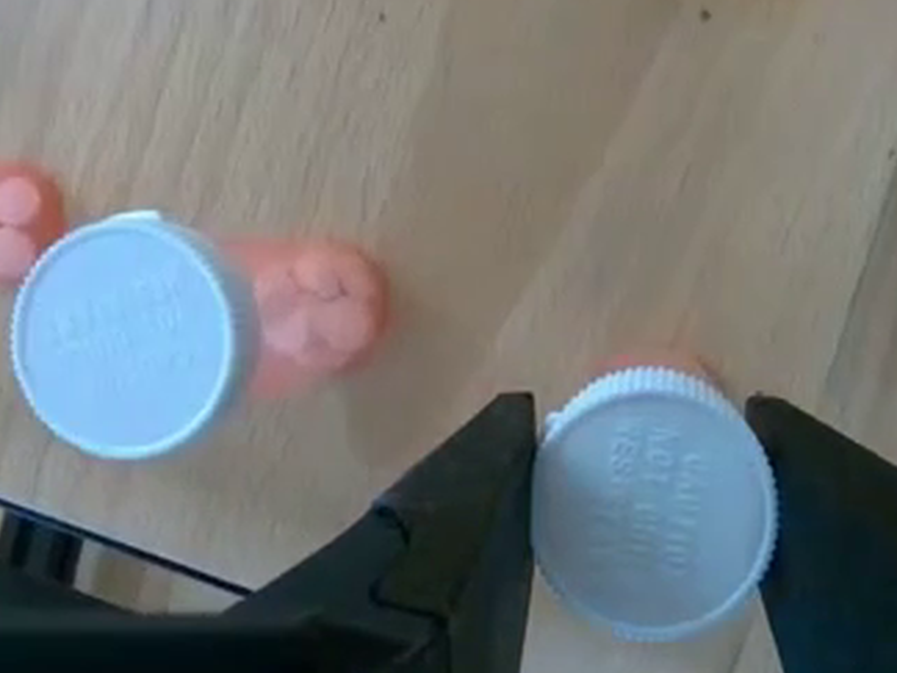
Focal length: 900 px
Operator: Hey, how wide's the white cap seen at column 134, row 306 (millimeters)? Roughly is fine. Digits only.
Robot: 26
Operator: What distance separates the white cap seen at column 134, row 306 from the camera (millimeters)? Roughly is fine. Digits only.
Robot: 95
